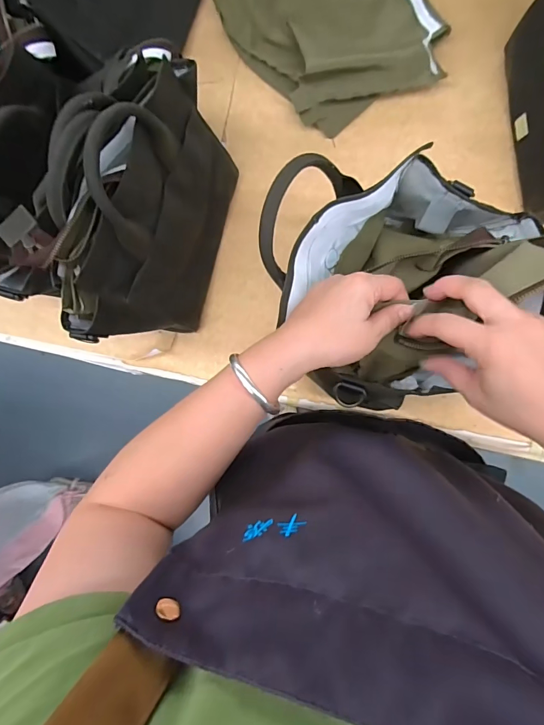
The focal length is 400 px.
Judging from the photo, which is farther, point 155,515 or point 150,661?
point 155,515

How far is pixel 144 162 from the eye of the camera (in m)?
0.389

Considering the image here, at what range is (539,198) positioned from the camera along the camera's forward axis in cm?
47.5

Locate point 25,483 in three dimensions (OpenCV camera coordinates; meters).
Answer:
(-0.776, 0.380, 1.250)

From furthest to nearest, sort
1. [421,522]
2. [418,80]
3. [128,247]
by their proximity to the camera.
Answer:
[418,80] → [128,247] → [421,522]

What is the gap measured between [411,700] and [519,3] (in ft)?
2.426

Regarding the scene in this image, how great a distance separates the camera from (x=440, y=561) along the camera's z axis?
20.2 centimetres

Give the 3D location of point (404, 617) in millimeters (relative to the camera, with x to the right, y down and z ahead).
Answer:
(58, 111, 172)

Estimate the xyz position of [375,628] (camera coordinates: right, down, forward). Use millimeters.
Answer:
(43, 112, 167)

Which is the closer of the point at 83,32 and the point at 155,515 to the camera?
the point at 155,515

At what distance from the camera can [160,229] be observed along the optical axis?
433 millimetres

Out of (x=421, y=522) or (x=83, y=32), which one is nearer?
(x=421, y=522)

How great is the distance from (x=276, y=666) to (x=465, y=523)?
0.459 ft

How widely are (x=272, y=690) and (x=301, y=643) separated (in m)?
0.021

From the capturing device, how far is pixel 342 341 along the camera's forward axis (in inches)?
11.63

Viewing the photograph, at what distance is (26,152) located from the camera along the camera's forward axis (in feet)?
1.460

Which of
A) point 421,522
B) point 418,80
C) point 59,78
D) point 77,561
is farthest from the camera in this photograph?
point 418,80

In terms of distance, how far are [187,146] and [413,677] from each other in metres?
0.485

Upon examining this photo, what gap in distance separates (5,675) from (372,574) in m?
0.168

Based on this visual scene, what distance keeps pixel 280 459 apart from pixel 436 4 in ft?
2.103

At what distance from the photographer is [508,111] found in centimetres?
51.3

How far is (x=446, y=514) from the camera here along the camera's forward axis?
0.239 metres

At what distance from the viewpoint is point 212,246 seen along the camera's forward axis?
54.2 cm
